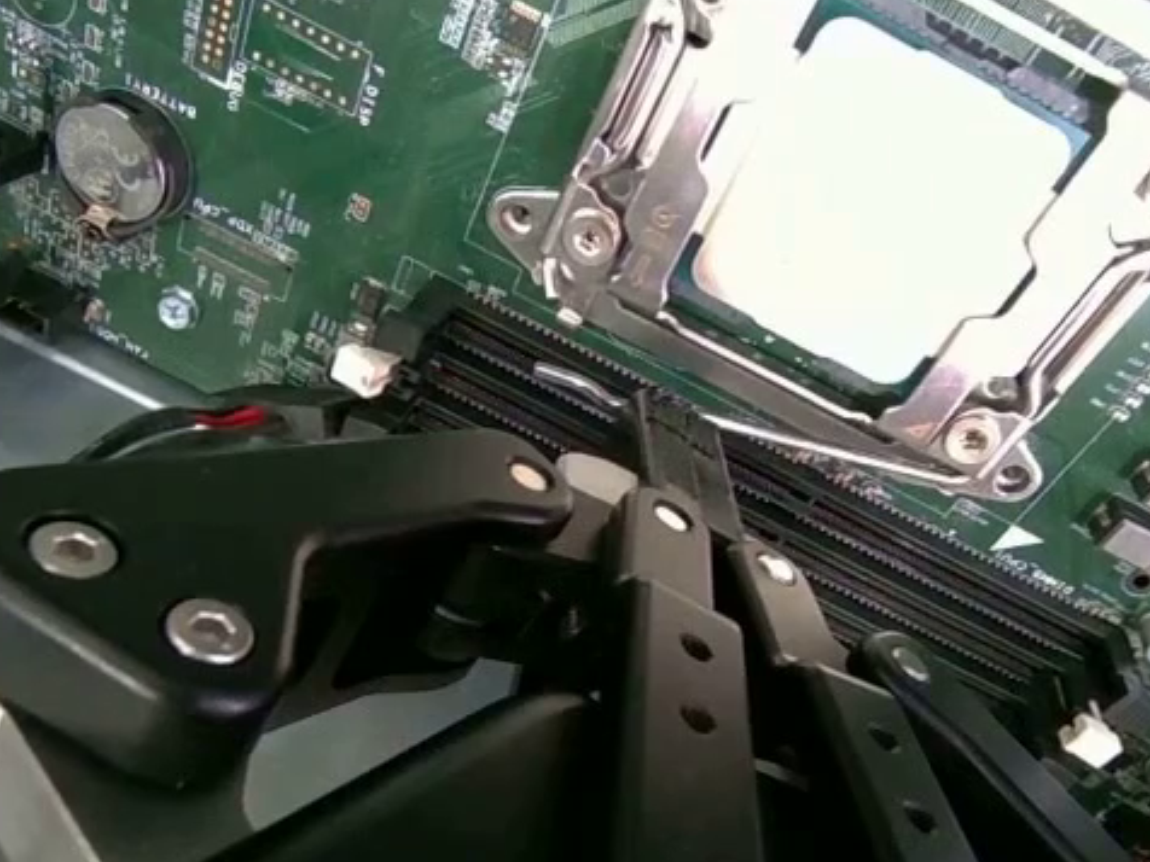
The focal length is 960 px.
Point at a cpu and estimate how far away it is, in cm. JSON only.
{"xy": [887, 187], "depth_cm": 13.4}
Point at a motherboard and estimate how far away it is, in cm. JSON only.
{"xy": [363, 90], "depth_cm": 15.0}
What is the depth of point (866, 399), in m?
0.157
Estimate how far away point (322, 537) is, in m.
0.089
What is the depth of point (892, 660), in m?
0.118
